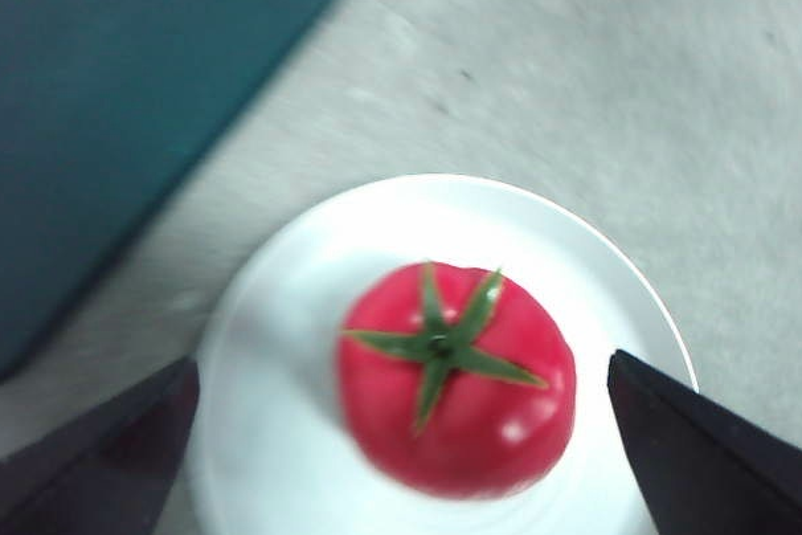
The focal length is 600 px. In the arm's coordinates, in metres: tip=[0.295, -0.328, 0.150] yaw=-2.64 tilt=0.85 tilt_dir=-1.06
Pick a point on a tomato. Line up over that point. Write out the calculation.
Tomato: pixel (454, 379)
Where the gripper would land: (411, 423)
Error right in the picture ≈ 0.013 m
Error up in the picture ≈ 0.013 m
Picture right, in the arm's axes = (cos(yaw), sin(yaw)) = (cos(-2.64), sin(-2.64)) = (-0.877, -0.481)
Picture up, in the arm's axes = (-sin(yaw), cos(yaw)) = (0.481, -0.877)
Move = error right × picture right + error up × picture up = 0.013 × (-0.877, -0.481) + 0.013 × (0.481, -0.877) = (-0.005, -0.018) m
Goal = tip + move = (0.295, -0.328) + (-0.005, -0.018) = (0.290, -0.346) m
Distance to move = √((-0.005)² + (-0.018)²) = 0.019 m
Lined up before the move (within 0.02 m)? 0.019 < 0.02, so yes
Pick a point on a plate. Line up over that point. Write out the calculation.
Plate: pixel (290, 293)
Where the gripper would land: (411, 423)
Error right in the picture ≈ -0.050 m
Error up in the picture ≈ 0.061 m
Picture right, in the arm's axes = (cos(yaw), sin(yaw)) = (cos(-2.64), sin(-2.64)) = (-0.877, -0.481)
Picture up, in the arm's axes = (-sin(yaw), cos(yaw)) = (0.481, -0.877)
Move = error right × picture right + error up × picture up = -0.050 × (-0.877, -0.481) + 0.061 × (0.481, -0.877) = (0.073, -0.029) m
Goal = tip + move = (0.295, -0.328) + (0.073, -0.029) = (0.368, -0.357) m
Distance to move = √(0.073² + (-0.029)²) = 0.079 m
Lined up before the move (within 0.02 m)? 0.079 ≥ 0.02, so no
